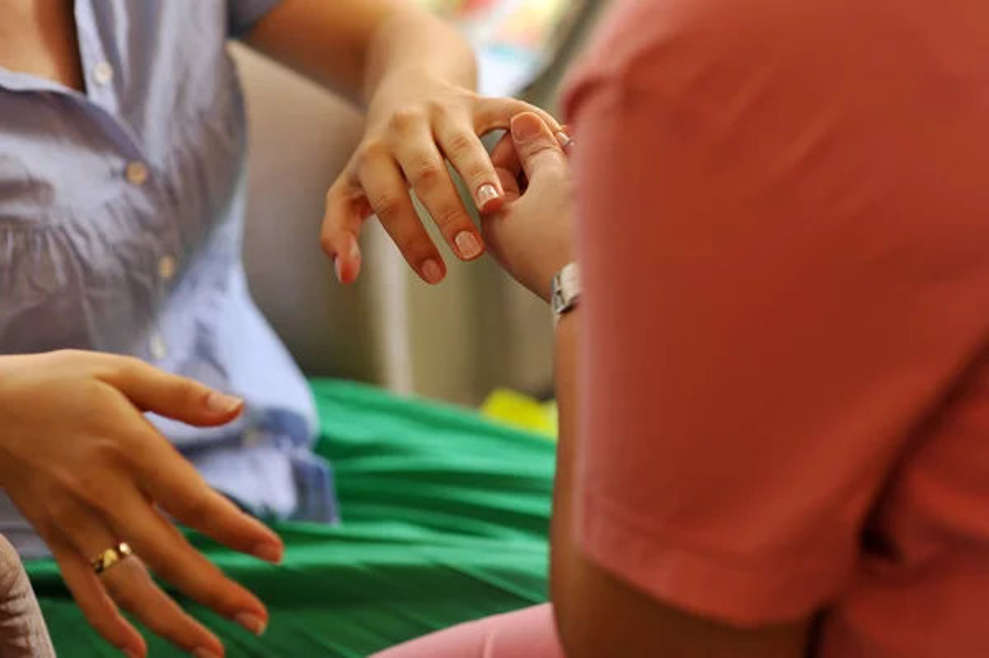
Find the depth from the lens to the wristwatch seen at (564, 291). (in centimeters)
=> about 77.7 cm
